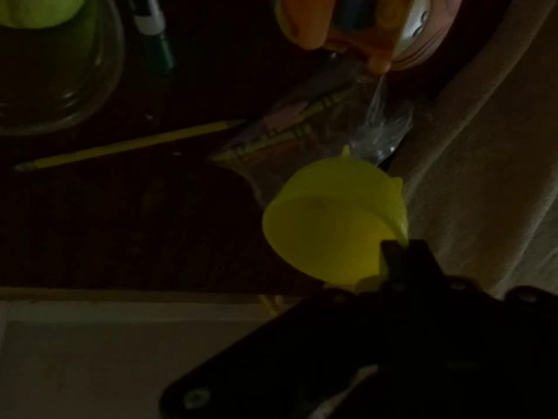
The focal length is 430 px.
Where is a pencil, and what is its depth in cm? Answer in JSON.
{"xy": [128, 145], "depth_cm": 33.1}
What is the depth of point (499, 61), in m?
0.345
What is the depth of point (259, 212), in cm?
43.0
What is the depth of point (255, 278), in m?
0.520
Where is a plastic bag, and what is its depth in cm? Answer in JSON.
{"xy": [326, 125], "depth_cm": 34.8}
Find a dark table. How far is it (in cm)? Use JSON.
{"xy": [158, 233], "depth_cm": 41.5}
